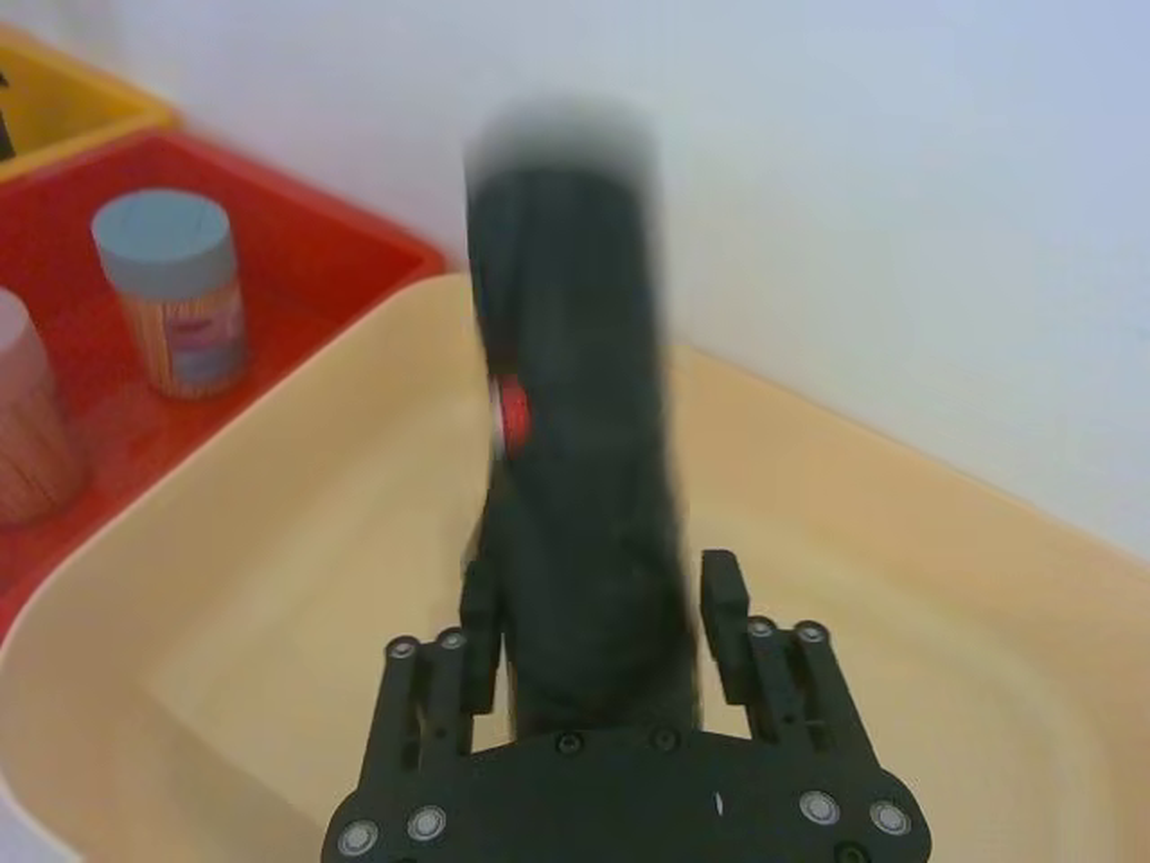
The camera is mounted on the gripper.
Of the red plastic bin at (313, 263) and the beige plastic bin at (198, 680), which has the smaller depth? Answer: The beige plastic bin.
